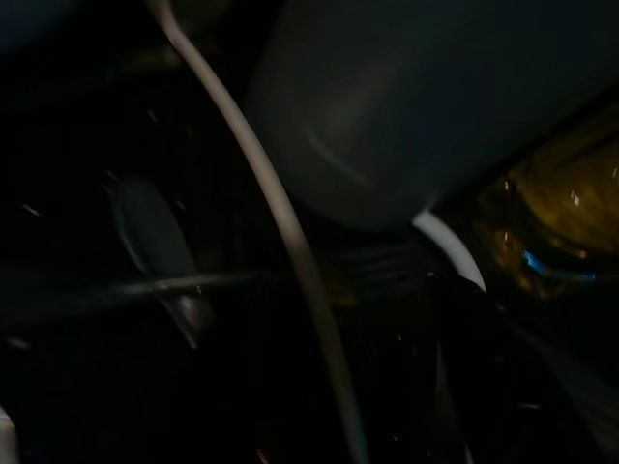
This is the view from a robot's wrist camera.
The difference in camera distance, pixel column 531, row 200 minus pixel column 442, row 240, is 2 inches.
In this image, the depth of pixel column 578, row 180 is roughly 9 inches.
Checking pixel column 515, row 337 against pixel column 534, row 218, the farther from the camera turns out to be pixel column 534, row 218.
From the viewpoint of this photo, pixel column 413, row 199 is 6 inches away.
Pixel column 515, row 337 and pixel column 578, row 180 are 7 inches apart.
